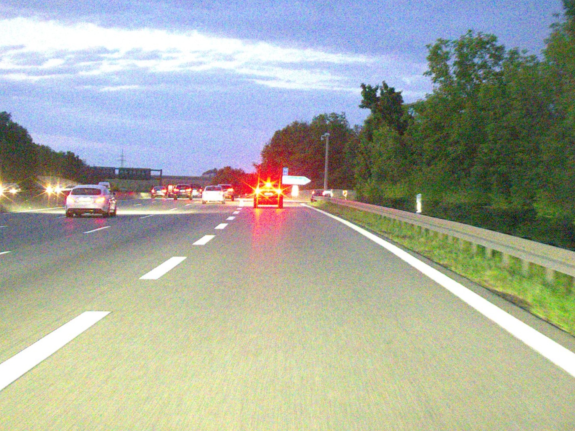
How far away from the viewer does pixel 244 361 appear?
38.7ft

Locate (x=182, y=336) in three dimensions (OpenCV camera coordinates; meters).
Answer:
(-1.05, 1.20, 13.80)

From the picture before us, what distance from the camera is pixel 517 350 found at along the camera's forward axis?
12.7 meters

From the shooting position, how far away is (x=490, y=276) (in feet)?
74.2

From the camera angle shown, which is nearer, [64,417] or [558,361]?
[64,417]

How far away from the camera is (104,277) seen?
22102mm

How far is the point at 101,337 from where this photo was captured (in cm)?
1366

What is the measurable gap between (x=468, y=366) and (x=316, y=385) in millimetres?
1677

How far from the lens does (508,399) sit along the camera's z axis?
384 inches

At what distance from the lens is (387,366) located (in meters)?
11.5

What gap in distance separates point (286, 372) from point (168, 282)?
10.2 meters

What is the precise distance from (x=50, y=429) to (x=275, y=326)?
20.6ft

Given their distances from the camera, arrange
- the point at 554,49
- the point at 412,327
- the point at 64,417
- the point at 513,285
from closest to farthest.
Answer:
the point at 64,417
the point at 412,327
the point at 513,285
the point at 554,49

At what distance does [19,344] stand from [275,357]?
261 cm

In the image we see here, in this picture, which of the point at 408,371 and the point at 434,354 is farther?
the point at 434,354

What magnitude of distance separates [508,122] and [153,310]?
44.5 m

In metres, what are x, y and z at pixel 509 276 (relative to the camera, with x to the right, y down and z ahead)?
(3.55, 0.97, 21.89)

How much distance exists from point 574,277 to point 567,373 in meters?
8.61

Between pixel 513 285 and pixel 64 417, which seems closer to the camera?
pixel 64 417

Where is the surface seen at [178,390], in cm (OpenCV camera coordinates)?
(-80, 127, 1010)

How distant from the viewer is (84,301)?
57.7 ft

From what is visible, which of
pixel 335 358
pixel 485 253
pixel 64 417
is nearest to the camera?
pixel 64 417

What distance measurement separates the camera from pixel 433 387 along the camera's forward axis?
407 inches
